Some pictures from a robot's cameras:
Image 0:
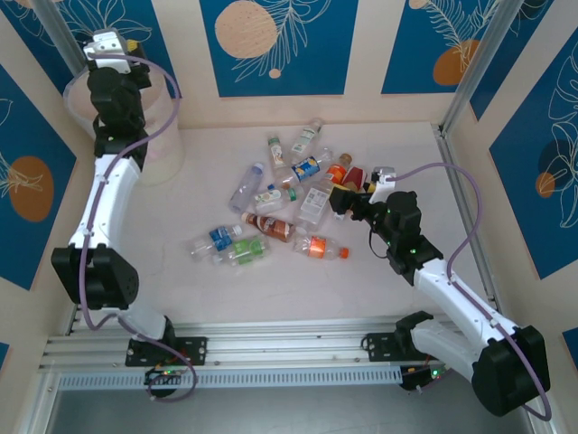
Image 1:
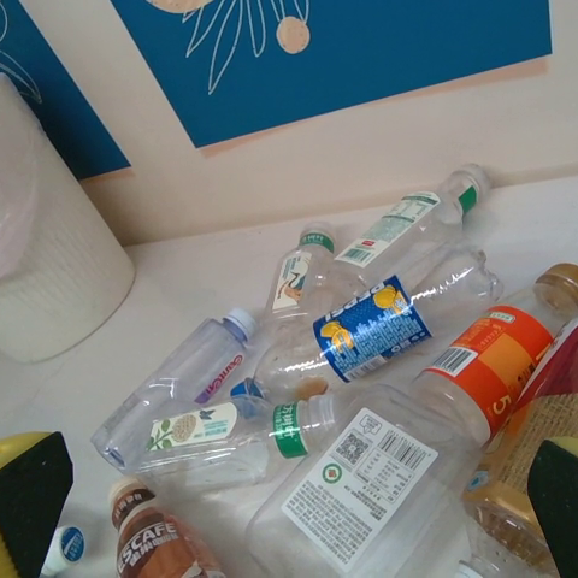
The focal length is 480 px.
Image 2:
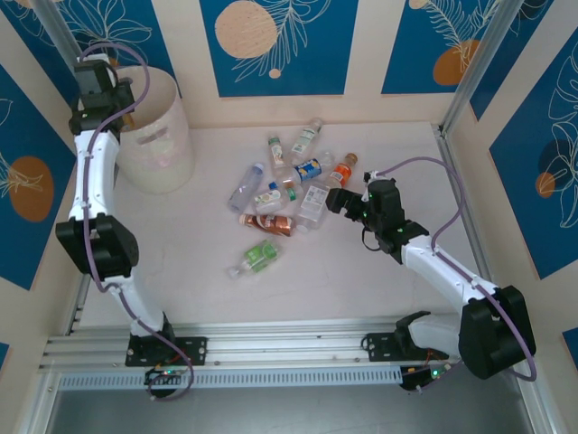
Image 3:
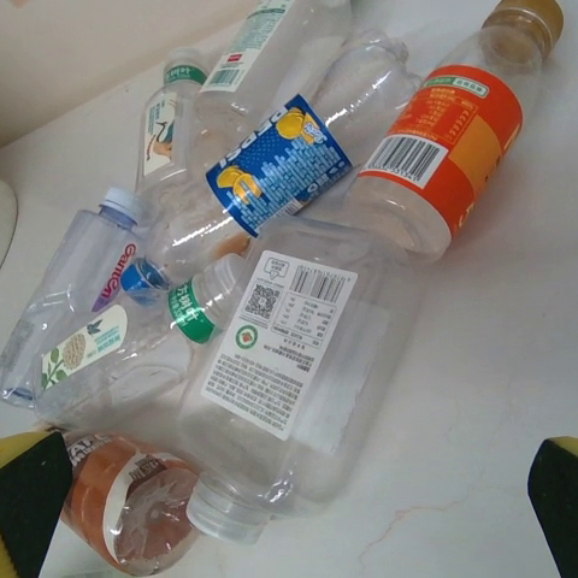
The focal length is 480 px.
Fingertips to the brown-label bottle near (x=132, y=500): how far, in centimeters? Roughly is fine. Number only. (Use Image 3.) 17
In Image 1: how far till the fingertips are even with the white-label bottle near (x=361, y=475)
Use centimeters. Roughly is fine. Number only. 14
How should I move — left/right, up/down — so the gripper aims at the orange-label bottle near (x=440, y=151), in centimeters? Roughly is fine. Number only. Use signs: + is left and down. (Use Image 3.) -6, -3
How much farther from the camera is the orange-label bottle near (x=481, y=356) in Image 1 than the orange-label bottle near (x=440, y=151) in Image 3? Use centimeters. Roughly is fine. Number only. 8
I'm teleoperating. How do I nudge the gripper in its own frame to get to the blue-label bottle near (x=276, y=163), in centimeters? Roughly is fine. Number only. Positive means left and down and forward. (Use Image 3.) +1, -1, +21
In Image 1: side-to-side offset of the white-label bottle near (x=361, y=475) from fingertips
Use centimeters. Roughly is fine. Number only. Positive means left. -4
